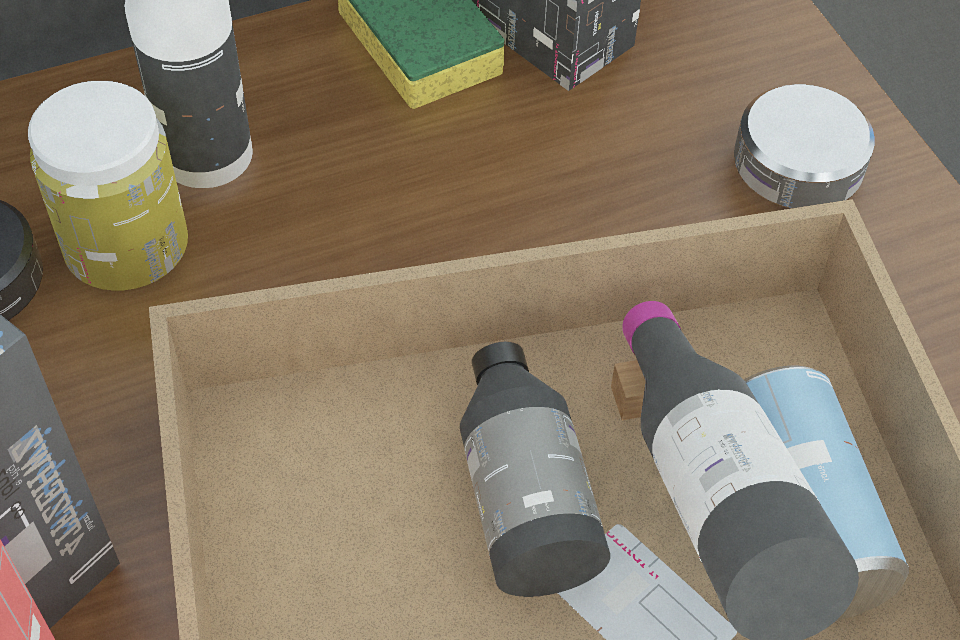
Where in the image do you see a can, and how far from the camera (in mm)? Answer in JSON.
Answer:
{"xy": [803, 146], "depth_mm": 897}

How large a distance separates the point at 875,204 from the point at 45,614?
0.558 meters

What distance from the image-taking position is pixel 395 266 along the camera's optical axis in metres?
0.879

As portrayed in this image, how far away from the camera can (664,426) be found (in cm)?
69.9

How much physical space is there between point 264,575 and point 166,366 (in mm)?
121

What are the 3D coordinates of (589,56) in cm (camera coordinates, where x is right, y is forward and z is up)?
(7.4, 96.0, 17.7)

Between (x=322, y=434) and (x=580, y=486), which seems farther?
(x=322, y=434)

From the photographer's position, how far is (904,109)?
2.079 meters

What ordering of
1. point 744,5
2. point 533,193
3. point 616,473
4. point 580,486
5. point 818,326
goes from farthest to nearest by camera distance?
1. point 744,5
2. point 533,193
3. point 818,326
4. point 616,473
5. point 580,486

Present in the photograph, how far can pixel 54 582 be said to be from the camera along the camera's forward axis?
0.713 metres

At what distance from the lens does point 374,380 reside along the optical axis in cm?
82.5

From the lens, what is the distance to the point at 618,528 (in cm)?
77.1

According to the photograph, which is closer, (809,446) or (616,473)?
(809,446)

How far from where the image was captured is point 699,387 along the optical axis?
703 mm

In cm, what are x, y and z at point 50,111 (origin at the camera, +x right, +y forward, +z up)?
(-24.1, 79.9, 11.7)

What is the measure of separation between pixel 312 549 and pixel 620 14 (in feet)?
1.385

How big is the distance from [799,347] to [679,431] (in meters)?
0.187

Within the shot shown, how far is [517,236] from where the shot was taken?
0.895 meters

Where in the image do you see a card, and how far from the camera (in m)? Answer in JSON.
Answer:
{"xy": [644, 598], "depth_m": 0.748}
